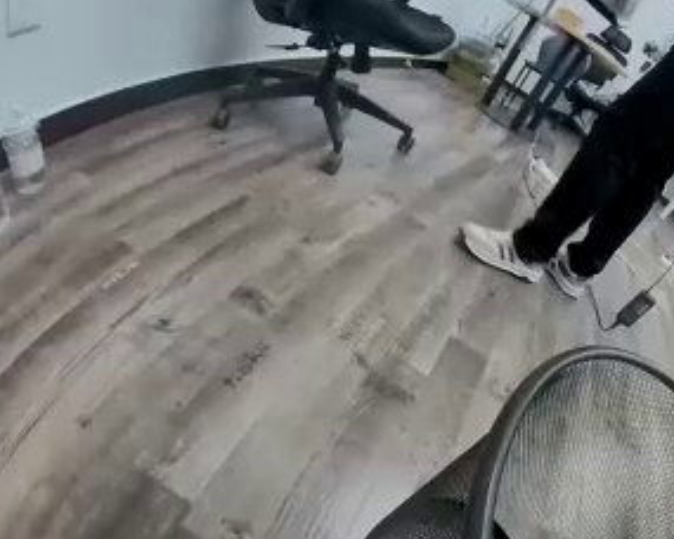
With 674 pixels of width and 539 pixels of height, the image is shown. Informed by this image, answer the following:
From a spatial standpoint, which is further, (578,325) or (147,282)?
(578,325)

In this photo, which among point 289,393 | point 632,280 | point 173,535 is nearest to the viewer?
point 173,535

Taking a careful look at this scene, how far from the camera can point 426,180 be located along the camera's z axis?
4.172 feet

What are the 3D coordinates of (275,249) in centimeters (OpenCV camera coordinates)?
(-13.0, -4.4, 82.3)

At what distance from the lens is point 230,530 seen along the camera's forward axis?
0.40 meters

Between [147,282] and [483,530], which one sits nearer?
[483,530]

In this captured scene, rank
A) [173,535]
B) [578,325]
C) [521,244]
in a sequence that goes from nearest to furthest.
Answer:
[173,535]
[578,325]
[521,244]

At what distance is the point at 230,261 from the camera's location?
769 millimetres

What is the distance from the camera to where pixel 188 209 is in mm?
868

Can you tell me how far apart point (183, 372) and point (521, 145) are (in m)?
2.28

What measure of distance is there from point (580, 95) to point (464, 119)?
199.2cm

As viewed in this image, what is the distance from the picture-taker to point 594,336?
0.87 m

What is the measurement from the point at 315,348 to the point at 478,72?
2937 millimetres

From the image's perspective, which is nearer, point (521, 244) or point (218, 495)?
point (218, 495)

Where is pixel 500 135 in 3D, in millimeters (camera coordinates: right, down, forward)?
(918, -865, 2085)

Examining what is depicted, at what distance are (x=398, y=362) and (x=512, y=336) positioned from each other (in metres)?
0.33

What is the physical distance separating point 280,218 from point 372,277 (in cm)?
26.5

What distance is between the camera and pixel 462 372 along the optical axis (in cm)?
66.3

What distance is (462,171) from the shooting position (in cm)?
144.9

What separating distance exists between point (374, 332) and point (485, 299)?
0.35 m

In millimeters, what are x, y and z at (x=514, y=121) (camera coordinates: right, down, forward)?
(1128, -1097, 2338)

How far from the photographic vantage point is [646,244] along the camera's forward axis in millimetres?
1727

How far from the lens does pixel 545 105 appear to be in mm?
2472
